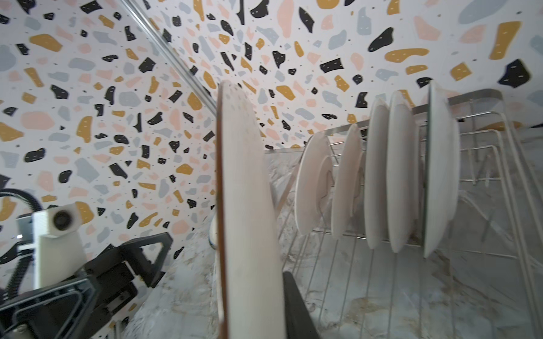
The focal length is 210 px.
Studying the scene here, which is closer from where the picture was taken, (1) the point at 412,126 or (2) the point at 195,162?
(1) the point at 412,126

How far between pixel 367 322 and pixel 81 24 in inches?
38.96

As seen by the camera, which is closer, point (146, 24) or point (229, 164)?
point (229, 164)

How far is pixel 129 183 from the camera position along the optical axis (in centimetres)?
68.3

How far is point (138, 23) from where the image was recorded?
0.684m

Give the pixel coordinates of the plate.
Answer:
(248, 206)

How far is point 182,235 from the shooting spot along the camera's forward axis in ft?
2.591

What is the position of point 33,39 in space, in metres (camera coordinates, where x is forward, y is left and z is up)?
(0.544, 0.658, 0.338)

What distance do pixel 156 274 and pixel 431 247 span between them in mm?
331

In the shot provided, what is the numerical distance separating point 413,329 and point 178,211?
74.6cm

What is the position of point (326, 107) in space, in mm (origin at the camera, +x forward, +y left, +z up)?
(558, -148, 159)

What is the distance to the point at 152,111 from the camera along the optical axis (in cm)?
72.1

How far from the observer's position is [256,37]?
51.8 cm

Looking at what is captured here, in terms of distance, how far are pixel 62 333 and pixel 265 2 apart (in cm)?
56.9

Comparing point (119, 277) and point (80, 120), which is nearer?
point (119, 277)

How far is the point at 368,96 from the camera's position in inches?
18.57

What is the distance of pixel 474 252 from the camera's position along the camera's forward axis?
0.892 feet

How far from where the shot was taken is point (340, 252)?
1.245 ft
